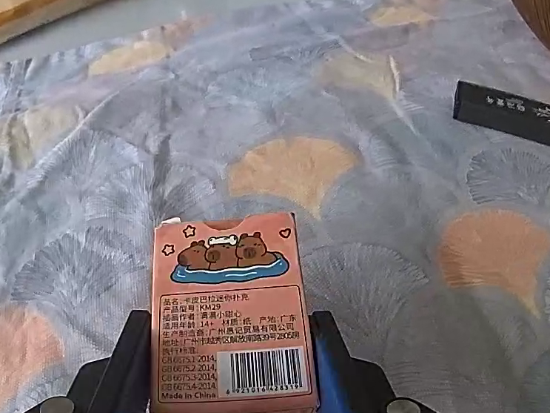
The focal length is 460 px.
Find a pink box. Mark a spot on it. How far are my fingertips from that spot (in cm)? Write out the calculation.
Where the fingertips would meet: at (225, 325), depth ≈ 13.1 cm
Pink box: at (229, 334), depth ≈ 10.7 cm
Forward = object depth - fingertip depth = 10.7 - 13.1 = -2.4 cm
Right of the fingertips ≈ 0.1 cm
Down from the fingertips ≈ -0.4 cm
Total distance = √(forward² + right² + down²) = √((-2.4)² + 0.1² + (-0.4)²) = 2.4 cm
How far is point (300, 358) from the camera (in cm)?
10.2
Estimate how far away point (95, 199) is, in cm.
19.2
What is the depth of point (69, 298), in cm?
15.8
